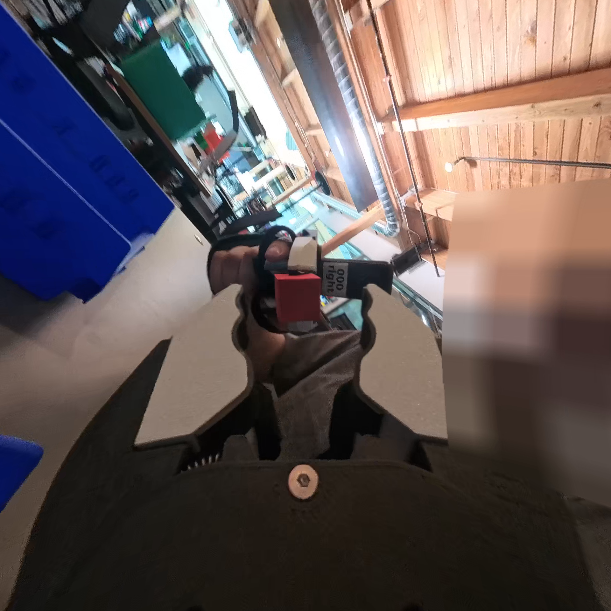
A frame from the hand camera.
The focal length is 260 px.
Q: Quick one: the spot at pixel 129,88 nearer the lens than the spot at pixel 569,581?
A: nope
Q: Is the distance from the camera to the spot at pixel 312,18 smaller than the distance from the camera to the spot at pixel 282,391?
A: nope
Q: How far does the spot at pixel 305,355 sit from the spot at pixel 282,391 in mm?
A: roughly 82 mm
Q: Would you say the spot at pixel 61,277 or the spot at pixel 305,355 is farther from the camera?
A: the spot at pixel 305,355
Q: Camera distance of the spot at pixel 77,339 in mm?
A: roughly 240 mm
